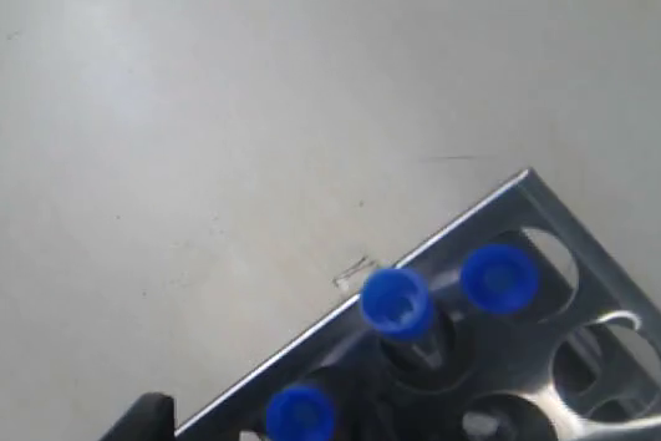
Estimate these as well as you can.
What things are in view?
A shiny metal rack with round holes holds some blue-capped tubes on a pale surface, with a dark object at the bottom edge.

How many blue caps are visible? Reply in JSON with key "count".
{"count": 3}

With depth held fixed, what translation aligns the gripper with the rack at [548, 218]? Answer in a sentence.
Centering the claw on the rack at [548, 218] means moving it 6.0cm to the right and 3.7cm up.

What's the depth to the rack at [548, 218]? Tell me briefly.
The rack at [548, 218] sits 13.0cm from the camera.

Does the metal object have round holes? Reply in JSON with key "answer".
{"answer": "yes"}

